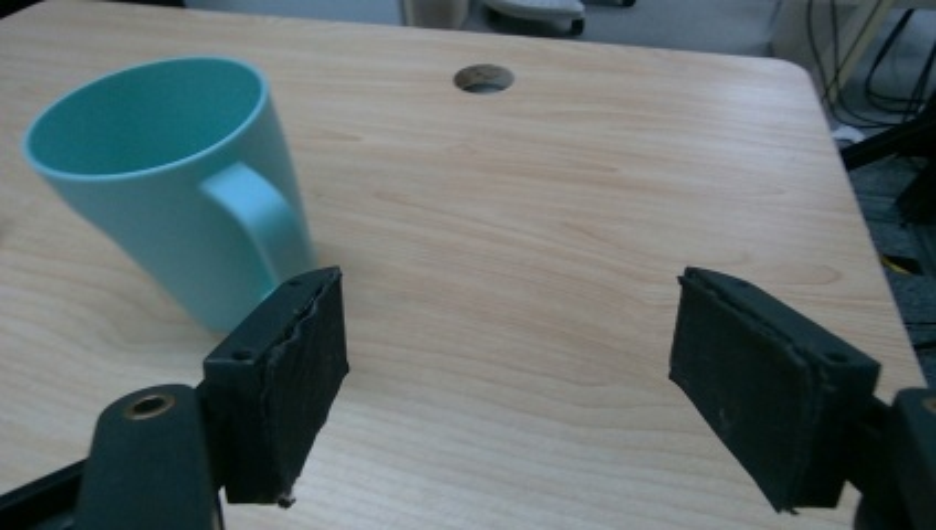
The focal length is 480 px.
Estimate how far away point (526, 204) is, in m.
0.288
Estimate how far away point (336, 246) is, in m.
0.271
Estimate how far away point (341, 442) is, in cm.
19.5
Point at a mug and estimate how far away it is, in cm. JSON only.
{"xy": [153, 149], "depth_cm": 22.1}
